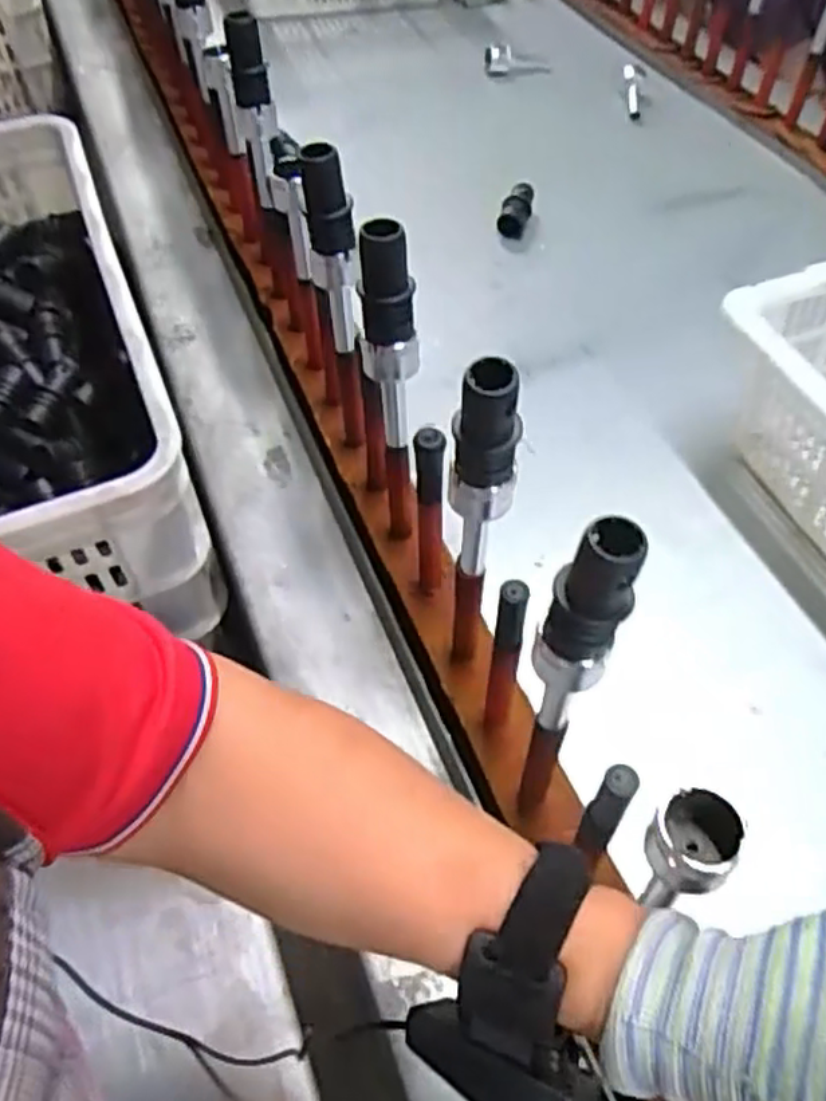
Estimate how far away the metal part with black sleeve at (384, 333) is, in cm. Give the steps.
Endpoints: (384, 218), (392, 448)
Real size ≈ 13.1 cm
Apparent size = √((392 - 384)² + (448 - 218)²) = 230 px
Focal length ≈ 870 px
Depth = focal length × real size / apparent size = 870 × 13.1 / 230 = 49.6 cm
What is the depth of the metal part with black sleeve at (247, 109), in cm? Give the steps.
Endpoints: (239, 10), (267, 207)
Real size ≈ 15.6 cm
Apparent size = √((267 - 239)² + (207 - 10)²) = 199 px
Depth = focal length × real size / apparent size = 870 × 15.6 / 199 = 68.2 cm
